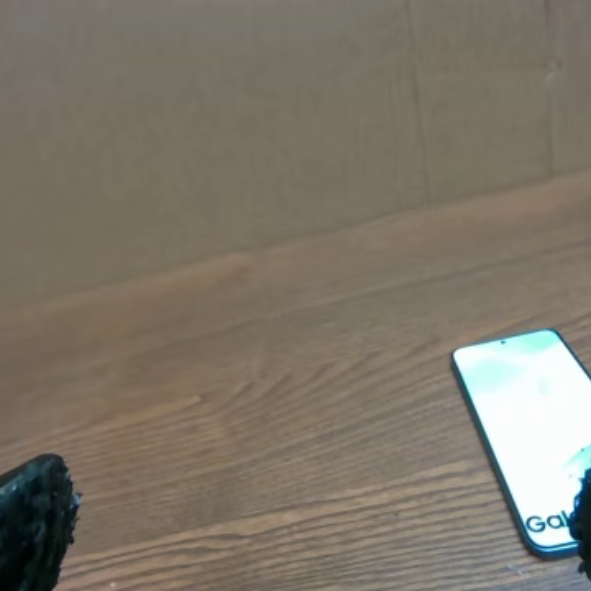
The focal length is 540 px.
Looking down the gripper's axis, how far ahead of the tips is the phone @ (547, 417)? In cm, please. 17.5
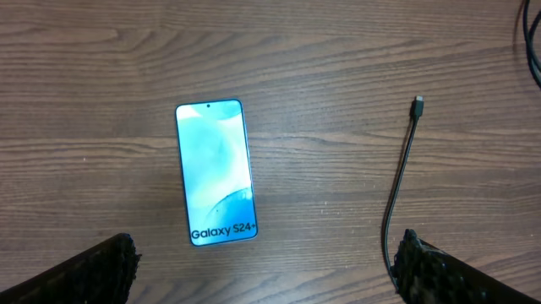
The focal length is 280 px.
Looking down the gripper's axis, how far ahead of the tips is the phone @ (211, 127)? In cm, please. 21.5
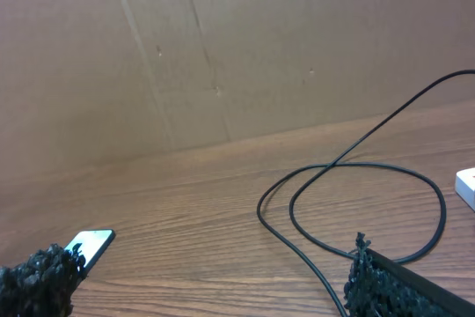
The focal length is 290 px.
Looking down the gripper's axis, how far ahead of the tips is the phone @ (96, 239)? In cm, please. 27.9
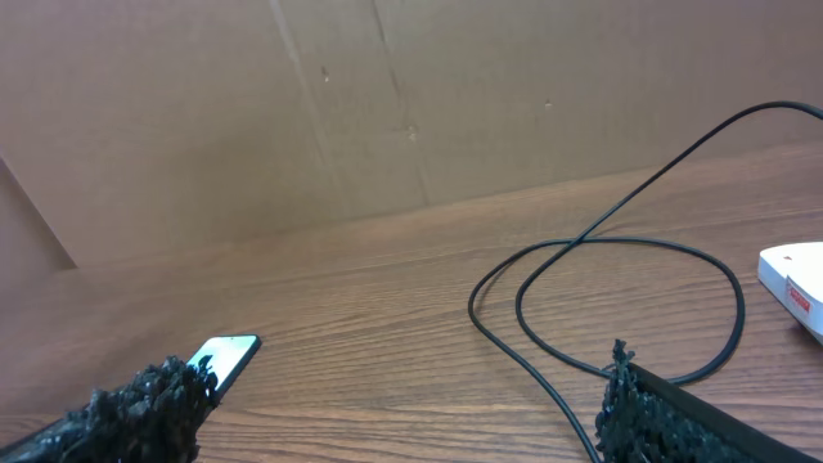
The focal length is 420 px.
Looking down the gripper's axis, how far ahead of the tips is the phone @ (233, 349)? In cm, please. 27.8
